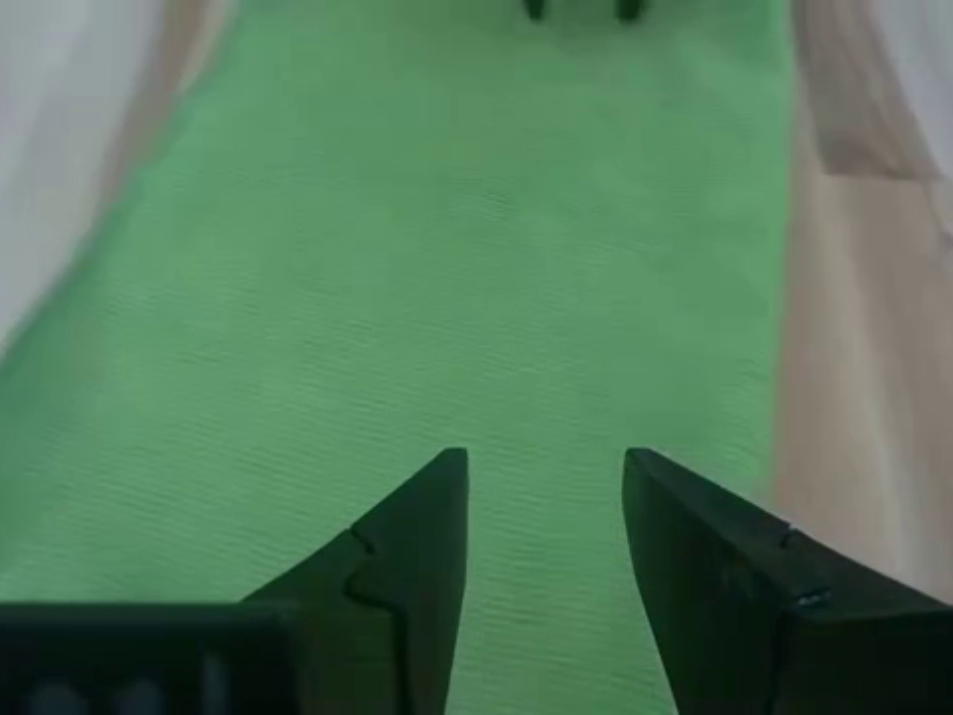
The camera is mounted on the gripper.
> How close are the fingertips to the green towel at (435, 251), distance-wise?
10.0 cm
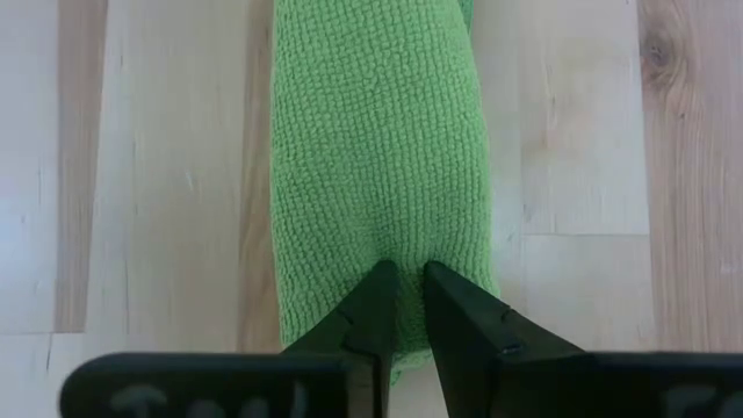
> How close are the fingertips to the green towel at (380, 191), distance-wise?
2.6 cm
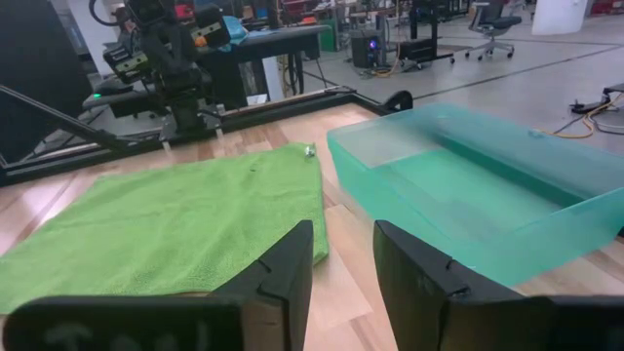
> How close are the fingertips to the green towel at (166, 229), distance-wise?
33.0 cm
